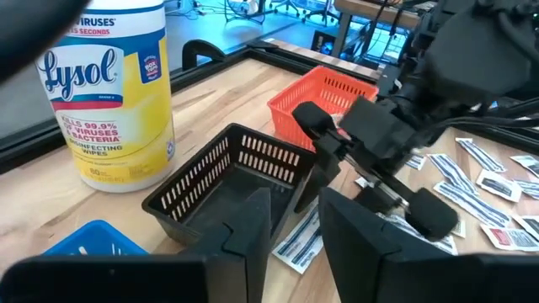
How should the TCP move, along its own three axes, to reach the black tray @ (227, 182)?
6.5 centimetres left / 9.2 centimetres down / 20.9 centimetres forward

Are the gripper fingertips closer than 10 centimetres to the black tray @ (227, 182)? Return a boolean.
false

